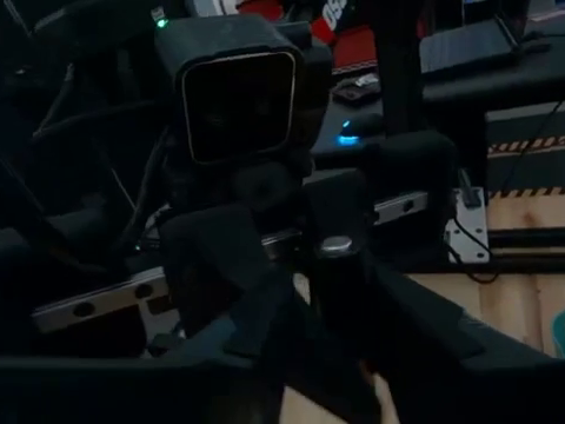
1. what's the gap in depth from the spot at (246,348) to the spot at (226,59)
Approximately 2.9 in.
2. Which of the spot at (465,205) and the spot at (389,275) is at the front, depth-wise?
The spot at (389,275).
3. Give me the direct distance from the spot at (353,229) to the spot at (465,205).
Approximately 21.4 in.
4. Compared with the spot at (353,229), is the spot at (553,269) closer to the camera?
No.
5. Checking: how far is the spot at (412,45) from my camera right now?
Approximately 16.4 in.
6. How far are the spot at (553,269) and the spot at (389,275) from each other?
Approximately 19.6 in.
